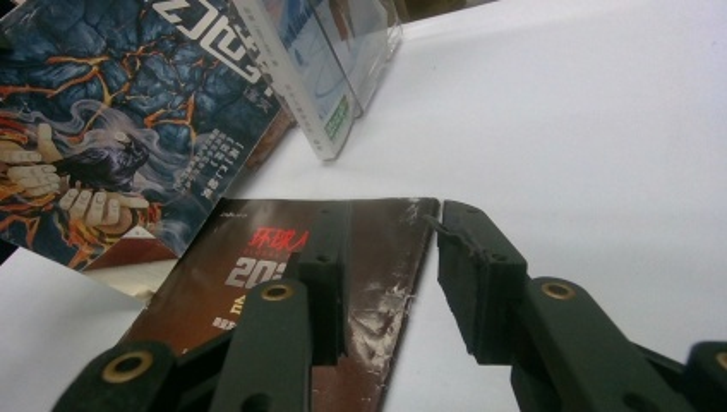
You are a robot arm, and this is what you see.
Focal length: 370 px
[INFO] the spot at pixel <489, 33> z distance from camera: 13.7 in
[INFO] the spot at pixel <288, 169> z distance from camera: 13.3 in
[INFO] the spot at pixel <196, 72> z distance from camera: 12.5 in
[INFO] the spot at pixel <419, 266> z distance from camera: 8.5 in
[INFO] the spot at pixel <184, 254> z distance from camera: 12.1 in
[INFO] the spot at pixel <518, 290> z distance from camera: 2.9 in
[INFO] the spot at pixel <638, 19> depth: 11.0 in
